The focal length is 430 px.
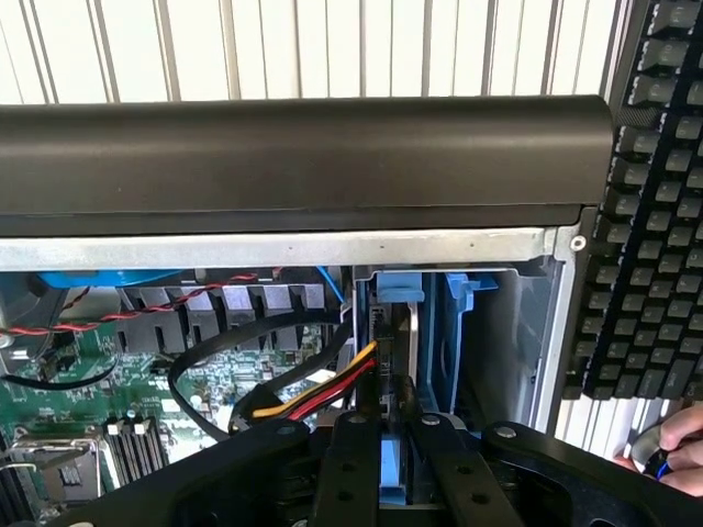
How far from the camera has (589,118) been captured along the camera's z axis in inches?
4.92

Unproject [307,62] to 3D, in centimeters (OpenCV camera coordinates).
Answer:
(-2.8, -13.0, 27.2)

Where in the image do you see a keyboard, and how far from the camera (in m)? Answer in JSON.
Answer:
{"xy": [648, 199], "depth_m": 0.274}

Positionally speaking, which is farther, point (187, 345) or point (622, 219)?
point (622, 219)

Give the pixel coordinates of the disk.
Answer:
[392,484]

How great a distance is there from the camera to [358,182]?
0.416 ft

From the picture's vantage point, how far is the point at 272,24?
0.266 meters

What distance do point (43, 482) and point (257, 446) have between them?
1.284 ft

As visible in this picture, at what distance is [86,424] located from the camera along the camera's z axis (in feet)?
1.140

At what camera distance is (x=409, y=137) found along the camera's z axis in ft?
0.406

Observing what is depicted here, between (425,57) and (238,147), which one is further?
(425,57)

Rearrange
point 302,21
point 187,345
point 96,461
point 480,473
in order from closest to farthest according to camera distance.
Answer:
point 480,473, point 187,345, point 302,21, point 96,461

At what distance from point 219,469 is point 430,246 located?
0.278ft

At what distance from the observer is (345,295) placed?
206 mm

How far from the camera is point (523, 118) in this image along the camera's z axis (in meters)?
0.125

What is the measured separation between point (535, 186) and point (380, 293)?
0.060 m

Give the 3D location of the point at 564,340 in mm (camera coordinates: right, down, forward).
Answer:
(74, 25, 149)

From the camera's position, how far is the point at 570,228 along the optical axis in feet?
0.439

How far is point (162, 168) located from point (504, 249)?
0.106m
